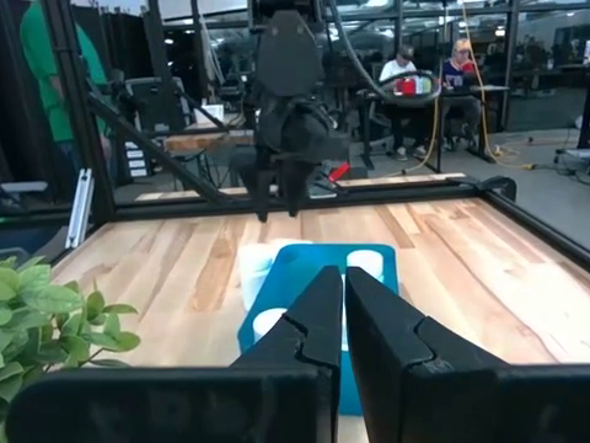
Q: How far apart, point to point, are the spot at pixel 17,129 and the spot at pixel 284,302 in centimeters?
A: That's roughly 392.9 cm.
Q: The spot at pixel 204,335 is how far from the camera in centimeters?
A: Looks like 42.4 cm.
Q: How far away from the viewer does the spot at pixel 491,84 sit in centimeters?
A: Estimated at 440.1 cm.
Q: The spot at pixel 284,302 farther than the spot at pixel 304,90 by in centimeters?
A: Something like 7.4 cm.
